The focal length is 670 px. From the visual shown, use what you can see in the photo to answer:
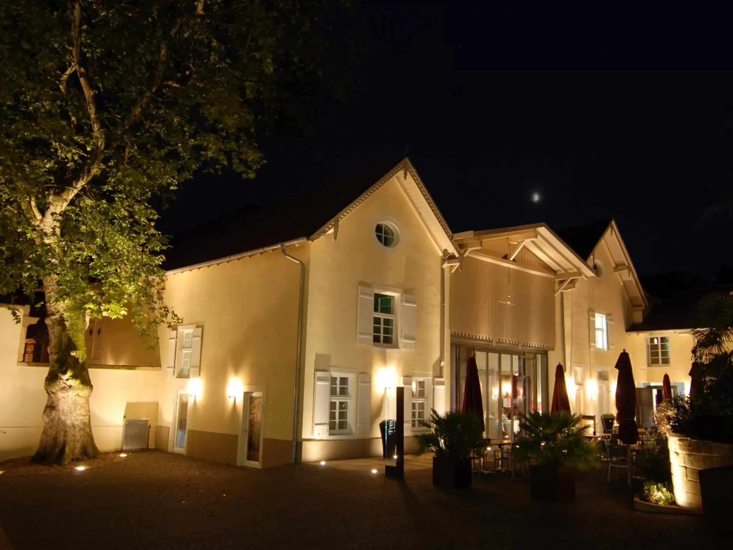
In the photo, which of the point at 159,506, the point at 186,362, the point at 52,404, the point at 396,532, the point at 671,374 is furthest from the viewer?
the point at 671,374

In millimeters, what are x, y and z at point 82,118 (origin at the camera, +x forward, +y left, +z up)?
(13456, 5620, 3102)

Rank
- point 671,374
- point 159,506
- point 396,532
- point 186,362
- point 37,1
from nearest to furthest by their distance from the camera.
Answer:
point 396,532
point 159,506
point 37,1
point 186,362
point 671,374

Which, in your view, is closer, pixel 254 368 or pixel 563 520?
pixel 563 520

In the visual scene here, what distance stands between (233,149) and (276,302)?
3.43 meters

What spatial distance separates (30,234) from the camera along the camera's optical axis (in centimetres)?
1305

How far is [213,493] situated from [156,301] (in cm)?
621

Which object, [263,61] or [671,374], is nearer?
[263,61]

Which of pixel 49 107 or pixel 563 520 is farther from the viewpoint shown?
pixel 49 107

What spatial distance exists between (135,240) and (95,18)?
443cm

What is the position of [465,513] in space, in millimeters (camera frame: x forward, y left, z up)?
(9057, -1345, -3222)

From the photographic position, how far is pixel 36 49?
40.7 ft

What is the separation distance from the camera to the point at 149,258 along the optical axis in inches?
572

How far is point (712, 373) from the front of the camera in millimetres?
7905

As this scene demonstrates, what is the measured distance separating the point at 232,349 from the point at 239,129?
16.8ft

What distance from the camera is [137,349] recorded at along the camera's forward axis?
63.4 feet

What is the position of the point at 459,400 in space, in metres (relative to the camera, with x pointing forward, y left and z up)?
(17.53, -2.44, -3.28)

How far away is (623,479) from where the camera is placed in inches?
479

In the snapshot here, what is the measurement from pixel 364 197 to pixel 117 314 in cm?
595

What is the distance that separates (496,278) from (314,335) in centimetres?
683

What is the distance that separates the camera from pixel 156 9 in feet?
41.6

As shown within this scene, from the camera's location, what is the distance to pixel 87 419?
14.8 m

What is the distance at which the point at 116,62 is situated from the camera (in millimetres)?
13401
